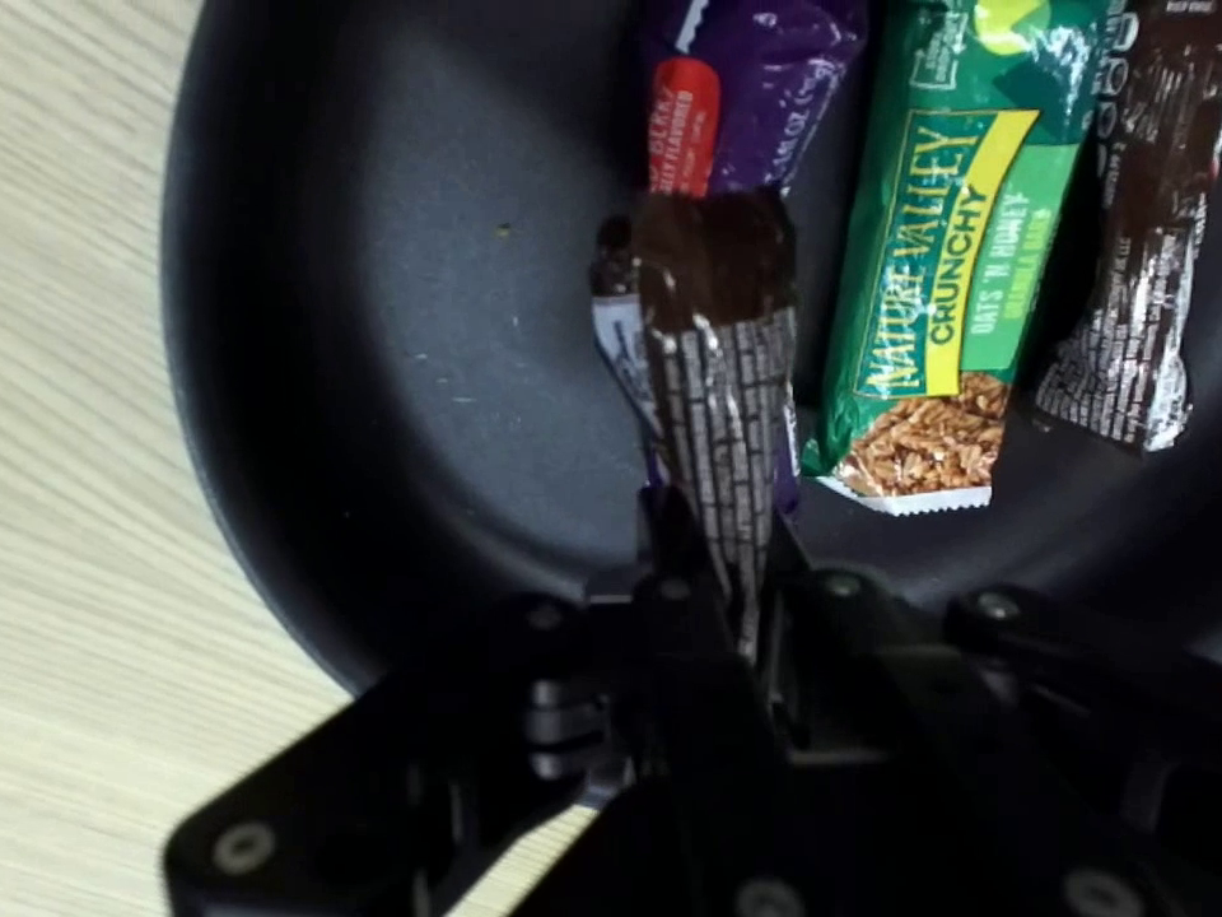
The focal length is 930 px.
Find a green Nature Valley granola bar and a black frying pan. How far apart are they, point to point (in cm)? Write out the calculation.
Green Nature Valley granola bar: at (984, 80), depth ~ 18.1 cm
Black frying pan: at (407, 135), depth ~ 20.0 cm
Difference across the image ~ 11.5 cm
Depth difference = 20.0 - 18.1 = 1.9 cm
Total distance = sqrt(difference across the image**2 + depth difference**2) = sqrt(11.5**2 + 1.9**2) = 11.7 cm
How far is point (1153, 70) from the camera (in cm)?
18.7
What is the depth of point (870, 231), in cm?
20.6
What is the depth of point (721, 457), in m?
0.141
